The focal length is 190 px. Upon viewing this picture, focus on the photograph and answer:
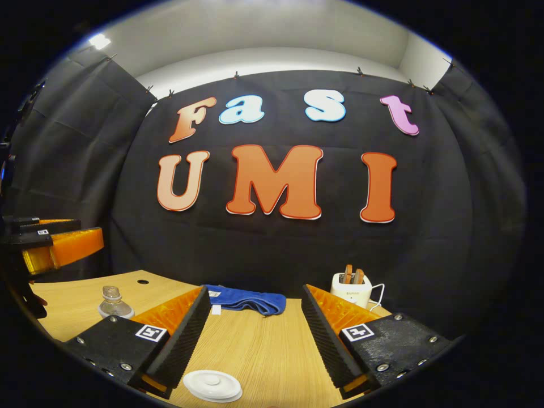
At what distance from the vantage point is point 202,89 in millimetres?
807

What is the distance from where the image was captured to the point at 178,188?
0.705 m

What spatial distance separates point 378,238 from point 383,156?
1.129ft

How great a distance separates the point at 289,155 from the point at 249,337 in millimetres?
677

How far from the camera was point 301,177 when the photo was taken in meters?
0.628

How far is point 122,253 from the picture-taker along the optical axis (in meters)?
0.706

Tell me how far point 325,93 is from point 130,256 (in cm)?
136.5

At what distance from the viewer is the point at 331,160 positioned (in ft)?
2.011

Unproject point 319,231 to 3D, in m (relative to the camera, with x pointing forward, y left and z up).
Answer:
(0.606, -0.166, -0.107)

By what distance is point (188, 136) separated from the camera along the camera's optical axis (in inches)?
29.28

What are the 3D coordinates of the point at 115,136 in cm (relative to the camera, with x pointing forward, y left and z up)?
(68.3, 90.1, 46.5)

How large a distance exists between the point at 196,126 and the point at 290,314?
0.987m

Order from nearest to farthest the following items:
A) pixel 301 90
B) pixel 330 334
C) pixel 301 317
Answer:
pixel 330 334, pixel 301 317, pixel 301 90

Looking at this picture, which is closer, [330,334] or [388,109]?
[330,334]

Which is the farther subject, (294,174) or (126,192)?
(126,192)

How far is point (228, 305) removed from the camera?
52.2 cm

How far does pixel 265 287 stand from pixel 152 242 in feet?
1.855

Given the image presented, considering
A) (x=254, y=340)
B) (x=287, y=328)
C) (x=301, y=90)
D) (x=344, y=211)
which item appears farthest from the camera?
(x=301, y=90)

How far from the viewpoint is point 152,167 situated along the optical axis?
74.2 cm

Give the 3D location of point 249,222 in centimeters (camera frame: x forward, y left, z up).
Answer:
(65.3, 8.4, -7.7)

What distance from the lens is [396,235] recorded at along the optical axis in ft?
1.760

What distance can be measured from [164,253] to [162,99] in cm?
112.9

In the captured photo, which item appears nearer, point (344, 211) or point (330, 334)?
point (330, 334)
